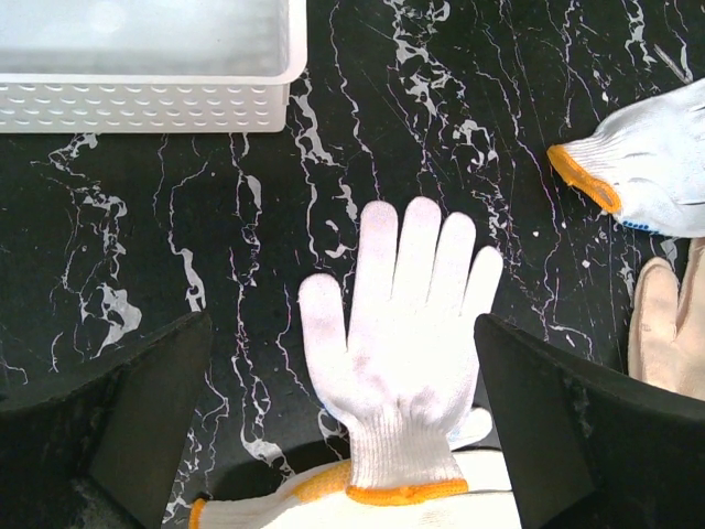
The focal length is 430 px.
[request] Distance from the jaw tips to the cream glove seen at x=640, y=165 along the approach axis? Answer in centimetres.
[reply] 21.5
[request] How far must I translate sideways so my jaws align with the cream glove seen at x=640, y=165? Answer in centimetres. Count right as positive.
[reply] 24.6
